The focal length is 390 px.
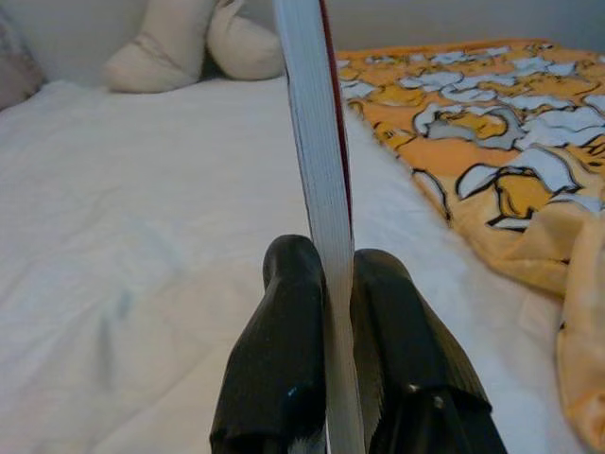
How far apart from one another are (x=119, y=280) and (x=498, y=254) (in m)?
0.332

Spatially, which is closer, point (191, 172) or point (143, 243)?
point (143, 243)

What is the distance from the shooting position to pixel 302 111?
0.273 feet

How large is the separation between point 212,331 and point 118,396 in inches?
2.90

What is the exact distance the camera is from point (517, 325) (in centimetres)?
27.6

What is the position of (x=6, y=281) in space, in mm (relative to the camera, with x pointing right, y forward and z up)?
(-276, 352, -51)

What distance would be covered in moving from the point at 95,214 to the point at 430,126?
0.485 metres

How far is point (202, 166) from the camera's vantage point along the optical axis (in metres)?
0.551

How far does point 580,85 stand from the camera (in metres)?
0.734

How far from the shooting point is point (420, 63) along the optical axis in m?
0.974

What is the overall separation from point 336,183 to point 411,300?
1.19 inches

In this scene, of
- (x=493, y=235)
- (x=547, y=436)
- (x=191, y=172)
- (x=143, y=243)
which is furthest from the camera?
(x=191, y=172)

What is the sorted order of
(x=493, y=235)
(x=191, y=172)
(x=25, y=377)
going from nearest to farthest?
(x=25, y=377) → (x=493, y=235) → (x=191, y=172)

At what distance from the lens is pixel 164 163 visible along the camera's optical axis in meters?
0.570

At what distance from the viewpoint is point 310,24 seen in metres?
0.080

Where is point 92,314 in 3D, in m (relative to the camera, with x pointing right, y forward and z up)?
(-0.173, 0.311, -0.072)

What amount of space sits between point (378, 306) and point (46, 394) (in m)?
0.275

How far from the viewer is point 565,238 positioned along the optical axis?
0.877ft

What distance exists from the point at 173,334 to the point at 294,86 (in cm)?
25.8

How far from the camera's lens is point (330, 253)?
9.0 centimetres

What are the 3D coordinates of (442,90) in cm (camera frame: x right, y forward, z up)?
(27.5, 77.3, 27.3)

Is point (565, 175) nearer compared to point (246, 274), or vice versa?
point (246, 274)

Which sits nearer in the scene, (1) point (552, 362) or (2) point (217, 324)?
(1) point (552, 362)
